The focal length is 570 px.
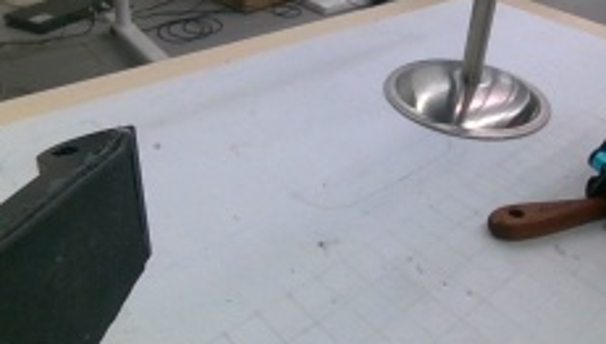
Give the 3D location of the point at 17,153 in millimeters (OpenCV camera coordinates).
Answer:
(-198, -14, 419)

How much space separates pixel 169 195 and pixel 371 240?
0.135m

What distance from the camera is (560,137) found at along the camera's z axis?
0.451 meters

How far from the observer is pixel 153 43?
201.5 centimetres

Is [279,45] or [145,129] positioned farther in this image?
[279,45]

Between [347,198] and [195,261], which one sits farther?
[347,198]

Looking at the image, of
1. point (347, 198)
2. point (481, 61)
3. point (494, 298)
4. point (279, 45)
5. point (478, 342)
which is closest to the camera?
point (478, 342)

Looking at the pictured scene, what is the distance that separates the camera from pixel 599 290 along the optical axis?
1.041 feet

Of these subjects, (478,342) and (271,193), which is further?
(271,193)

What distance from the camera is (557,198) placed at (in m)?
0.386

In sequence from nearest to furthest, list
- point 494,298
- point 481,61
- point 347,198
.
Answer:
point 494,298
point 347,198
point 481,61

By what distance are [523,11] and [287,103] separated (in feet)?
1.303

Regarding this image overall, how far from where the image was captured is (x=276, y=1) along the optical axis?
98.12 inches

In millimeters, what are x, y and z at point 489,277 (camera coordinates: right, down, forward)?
(108, 61, 326)

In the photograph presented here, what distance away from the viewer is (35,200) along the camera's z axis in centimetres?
7.0

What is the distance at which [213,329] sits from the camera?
0.298 metres

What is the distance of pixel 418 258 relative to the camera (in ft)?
1.111

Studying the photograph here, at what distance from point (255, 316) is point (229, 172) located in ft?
0.422

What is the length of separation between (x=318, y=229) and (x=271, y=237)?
0.029 metres

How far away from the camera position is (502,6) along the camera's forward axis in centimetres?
71.7

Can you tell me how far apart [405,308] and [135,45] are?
1.877 metres

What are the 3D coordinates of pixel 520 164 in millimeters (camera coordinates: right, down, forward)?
(166, -6, 420)

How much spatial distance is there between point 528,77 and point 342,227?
0.299 m
